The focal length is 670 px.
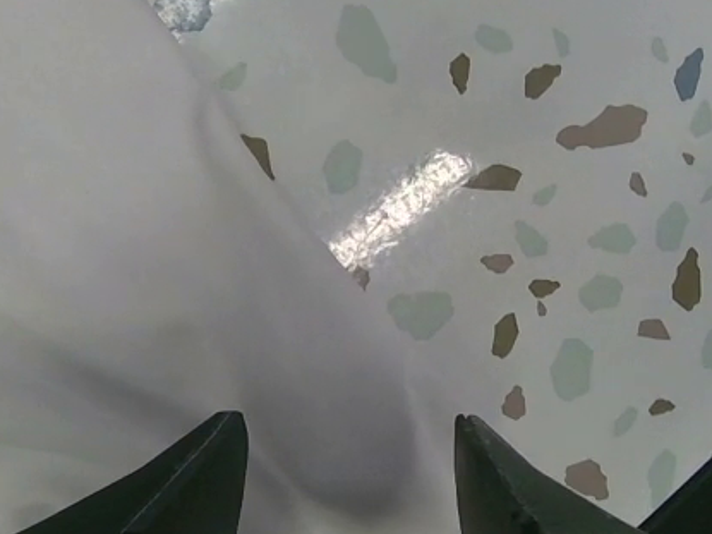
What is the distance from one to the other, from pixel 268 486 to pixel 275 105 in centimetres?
10.5

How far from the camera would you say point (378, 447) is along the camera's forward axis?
0.198 metres

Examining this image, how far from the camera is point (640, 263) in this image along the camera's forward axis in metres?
0.211

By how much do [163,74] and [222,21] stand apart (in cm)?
2.0

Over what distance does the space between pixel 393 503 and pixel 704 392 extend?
0.383ft

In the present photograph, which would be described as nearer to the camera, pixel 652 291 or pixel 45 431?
pixel 45 431

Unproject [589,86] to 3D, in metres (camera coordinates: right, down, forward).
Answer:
(0.069, -0.053, 0.198)

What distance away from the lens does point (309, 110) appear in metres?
0.179

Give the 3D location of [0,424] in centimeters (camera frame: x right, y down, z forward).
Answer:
(-9.0, 4.0, 17.1)

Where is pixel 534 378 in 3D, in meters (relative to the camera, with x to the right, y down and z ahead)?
(0.057, 0.035, 0.208)

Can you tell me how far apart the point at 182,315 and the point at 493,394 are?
96 millimetres

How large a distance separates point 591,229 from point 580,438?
0.069 m

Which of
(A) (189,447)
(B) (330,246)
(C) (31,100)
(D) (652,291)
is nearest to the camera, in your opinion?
(A) (189,447)

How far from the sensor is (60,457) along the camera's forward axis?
17.5 cm

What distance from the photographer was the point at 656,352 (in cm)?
21.8

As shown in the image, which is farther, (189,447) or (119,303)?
(119,303)

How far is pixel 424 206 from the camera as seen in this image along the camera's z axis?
0.626ft

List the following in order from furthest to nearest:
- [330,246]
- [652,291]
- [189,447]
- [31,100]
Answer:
[652,291] → [330,246] → [31,100] → [189,447]

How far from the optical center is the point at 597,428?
0.710 ft

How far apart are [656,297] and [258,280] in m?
0.129

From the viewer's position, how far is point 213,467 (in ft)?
0.381

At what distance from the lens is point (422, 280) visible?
0.194 m

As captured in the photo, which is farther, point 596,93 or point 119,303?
point 596,93
